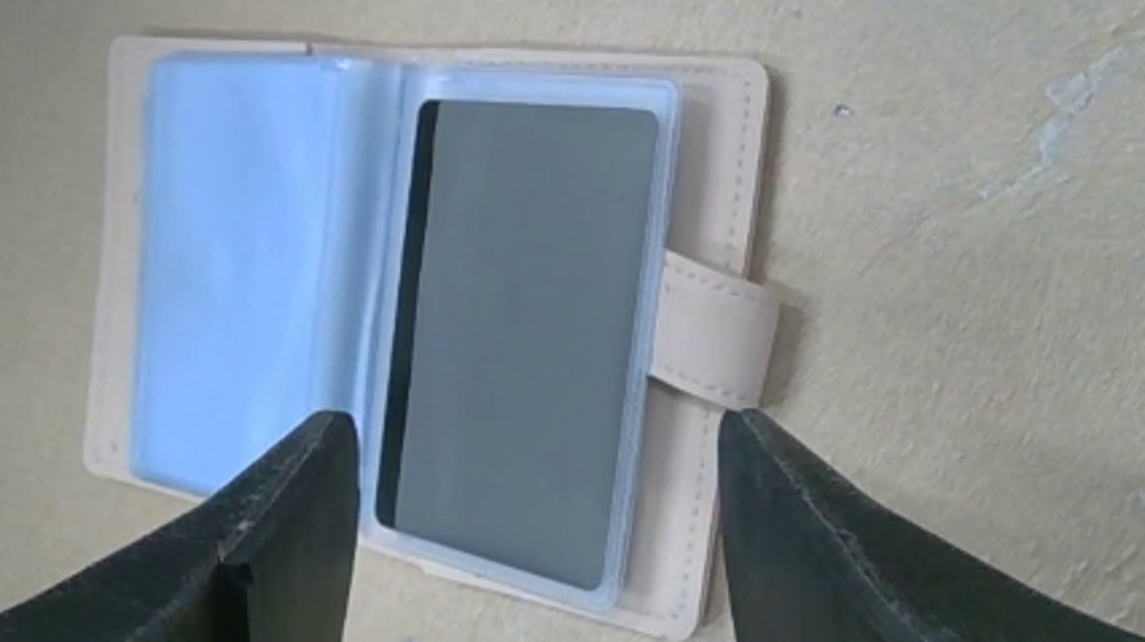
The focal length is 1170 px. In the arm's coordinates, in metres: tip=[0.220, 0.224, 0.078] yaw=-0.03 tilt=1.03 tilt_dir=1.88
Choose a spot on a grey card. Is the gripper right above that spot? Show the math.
Grey card: at (522, 337)
Spot straight below the gripper: (726, 415)
Offset right in the picture ≈ -0.035 m
Offset up in the picture ≈ 0.014 m
Picture right, in the arm's axes = (cos(yaw), sin(yaw)) = (cos(-0.03), sin(-0.03)) = (1.000, -0.030)
Picture up, in the arm's axes = (-sin(yaw), cos(yaw)) = (0.030, 1.000)
Move = offset right · picture right + offset up · picture up = -0.035 · (1.000, -0.030) + 0.014 · (0.030, 1.000) = (-0.035, 0.015) m
New position = tip + move = (0.220, 0.224) + (-0.035, 0.015) = (0.185, 0.239) m
Distance to move = √((-0.035)² + 0.015²) = 0.038 m
Lined up (within 0.02 m)? 0.038 ≥ 0.02, so no
